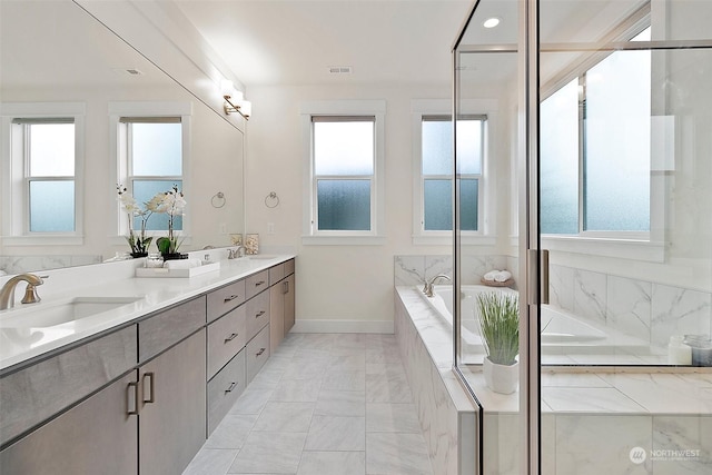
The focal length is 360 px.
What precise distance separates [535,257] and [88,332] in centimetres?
118

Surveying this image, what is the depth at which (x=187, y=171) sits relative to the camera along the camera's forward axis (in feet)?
8.63

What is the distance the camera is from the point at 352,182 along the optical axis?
3842 millimetres

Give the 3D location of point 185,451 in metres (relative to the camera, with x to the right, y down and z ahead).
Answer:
(-0.73, 0.91, 1.52)

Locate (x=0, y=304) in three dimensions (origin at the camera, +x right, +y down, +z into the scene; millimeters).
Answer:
(-1196, 225, 1201)

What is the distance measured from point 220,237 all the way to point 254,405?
1.55 m

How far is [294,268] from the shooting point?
3738mm

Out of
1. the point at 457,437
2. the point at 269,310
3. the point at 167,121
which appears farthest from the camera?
the point at 269,310

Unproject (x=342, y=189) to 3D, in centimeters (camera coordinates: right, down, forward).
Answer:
(-15, -52, 385)

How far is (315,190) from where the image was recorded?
385cm

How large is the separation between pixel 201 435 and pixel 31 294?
3.08 feet

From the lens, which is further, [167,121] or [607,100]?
[167,121]

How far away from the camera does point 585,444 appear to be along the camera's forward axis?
2.39 feet

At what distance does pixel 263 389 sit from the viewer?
95.0 inches

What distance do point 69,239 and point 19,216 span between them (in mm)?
283

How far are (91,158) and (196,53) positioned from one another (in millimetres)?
1506

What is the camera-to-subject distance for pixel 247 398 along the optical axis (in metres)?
2.28

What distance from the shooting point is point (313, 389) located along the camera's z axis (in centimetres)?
241

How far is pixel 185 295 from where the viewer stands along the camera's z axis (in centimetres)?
150

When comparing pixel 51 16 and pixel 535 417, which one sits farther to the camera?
pixel 51 16

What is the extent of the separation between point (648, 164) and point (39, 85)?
1995 mm

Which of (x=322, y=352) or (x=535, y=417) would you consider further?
(x=322, y=352)

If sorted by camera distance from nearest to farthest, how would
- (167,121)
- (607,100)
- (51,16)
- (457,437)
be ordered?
(607,100) → (457,437) → (51,16) → (167,121)
